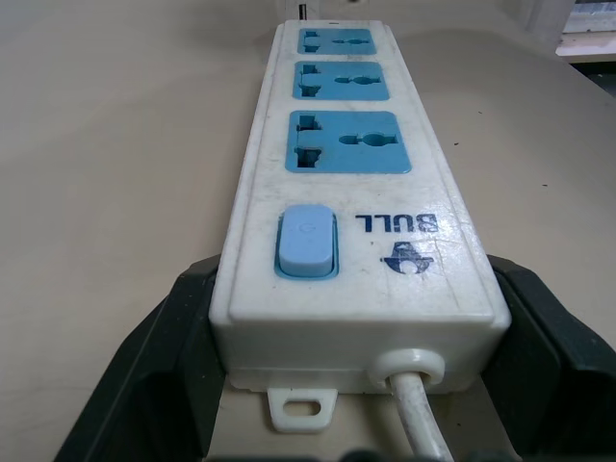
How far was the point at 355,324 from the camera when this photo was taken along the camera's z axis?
68mm

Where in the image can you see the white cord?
(416, 413)

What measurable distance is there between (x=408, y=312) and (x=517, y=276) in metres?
0.03

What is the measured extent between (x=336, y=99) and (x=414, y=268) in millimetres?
72

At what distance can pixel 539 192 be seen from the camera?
0.14 meters

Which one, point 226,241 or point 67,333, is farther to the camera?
point 67,333

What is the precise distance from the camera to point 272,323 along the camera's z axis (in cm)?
6.8

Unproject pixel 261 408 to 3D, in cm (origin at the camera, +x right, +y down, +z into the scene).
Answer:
(-1.1, 4.2, 8.9)

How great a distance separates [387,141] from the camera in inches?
4.28

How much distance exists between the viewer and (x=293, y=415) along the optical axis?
0.09m

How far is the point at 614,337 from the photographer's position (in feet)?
0.32

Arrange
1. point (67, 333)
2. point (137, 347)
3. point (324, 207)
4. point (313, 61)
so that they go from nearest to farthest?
point (137, 347), point (324, 207), point (67, 333), point (313, 61)

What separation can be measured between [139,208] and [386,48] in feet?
0.39

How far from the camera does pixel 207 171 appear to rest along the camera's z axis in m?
0.15

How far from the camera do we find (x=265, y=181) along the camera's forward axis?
0.10 m

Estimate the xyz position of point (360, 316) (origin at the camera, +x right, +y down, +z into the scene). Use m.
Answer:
(0.009, 0.015, 0.068)

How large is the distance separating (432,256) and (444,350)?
1.9 centimetres

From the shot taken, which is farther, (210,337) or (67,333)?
(67,333)
